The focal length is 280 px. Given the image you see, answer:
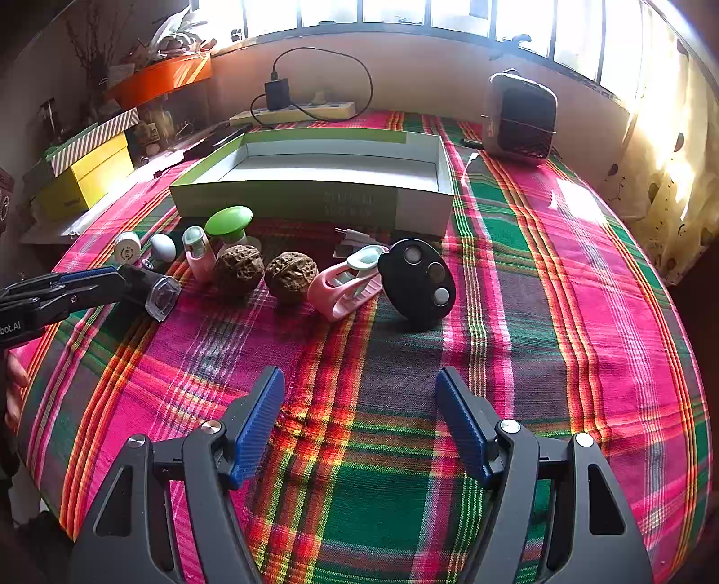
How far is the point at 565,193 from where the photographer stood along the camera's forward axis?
0.27 metres

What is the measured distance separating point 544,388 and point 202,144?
53.5 centimetres

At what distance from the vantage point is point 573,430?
0.10 metres

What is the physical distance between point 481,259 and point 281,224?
15.0 cm

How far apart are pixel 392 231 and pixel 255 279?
0.330 feet

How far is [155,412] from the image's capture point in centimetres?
10.7

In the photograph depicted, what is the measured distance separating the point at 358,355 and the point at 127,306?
0.572ft

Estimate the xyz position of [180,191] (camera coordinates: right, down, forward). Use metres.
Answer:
(-0.156, -0.097, 0.195)

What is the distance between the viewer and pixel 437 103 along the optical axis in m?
0.47

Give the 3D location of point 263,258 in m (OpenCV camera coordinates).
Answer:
(-0.064, -0.029, 0.179)

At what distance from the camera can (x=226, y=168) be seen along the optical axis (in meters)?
0.27

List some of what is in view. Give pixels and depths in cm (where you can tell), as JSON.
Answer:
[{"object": "yellow box", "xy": [90, 178]}, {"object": "plaid cloth", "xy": [562, 279], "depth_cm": 16.6}, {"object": "orange tray", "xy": [162, 79]}, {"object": "power strip", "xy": [292, 113], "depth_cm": 43.0}, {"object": "small heater", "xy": [519, 118], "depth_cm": 26.4}, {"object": "black charger", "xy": [277, 93], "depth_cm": 41.7}]

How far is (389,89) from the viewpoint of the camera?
18.37 inches

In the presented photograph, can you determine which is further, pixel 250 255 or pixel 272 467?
pixel 250 255

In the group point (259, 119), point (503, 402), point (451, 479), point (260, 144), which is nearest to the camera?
point (451, 479)

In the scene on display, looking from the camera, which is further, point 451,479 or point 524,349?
point 524,349

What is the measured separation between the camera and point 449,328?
14.1cm

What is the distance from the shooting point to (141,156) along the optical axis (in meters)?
0.42
